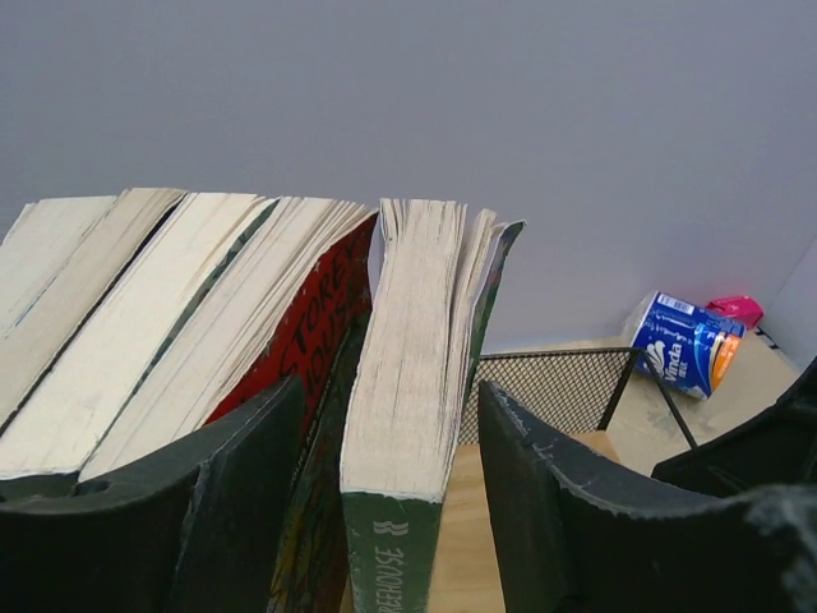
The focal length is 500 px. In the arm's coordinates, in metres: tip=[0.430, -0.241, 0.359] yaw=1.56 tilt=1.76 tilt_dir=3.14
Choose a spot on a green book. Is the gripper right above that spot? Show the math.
Green book: at (409, 358)
Where the gripper would land: (389, 392)
Offset right in the picture: about 0.005 m
Offset up in the picture: about -0.008 m (as if seen from straight overhead; perspective puts the point's pixel above the landing spot)
Picture right, in the arm's axes = (cos(yaw), sin(yaw)) = (cos(1.56), sin(1.56)) = (0.011, 1.000)
Picture up, in the arm's axes = (-sin(yaw), cos(yaw)) = (-1.000, 0.011)
Move = offset right * picture right + offset up * picture up = 0.005 * (0.011, 1.000) + (-0.008) * (-1.000, 0.011) = (0.008, 0.005) m
Goal = tip + move = (0.430, -0.241) + (0.008, 0.005) = (0.438, -0.236) m
Length of the move = sqrt(0.008^2 + 0.005^2) = 0.009 m
Lined up (within 0.02 m)? 0.009 < 0.02, so yes
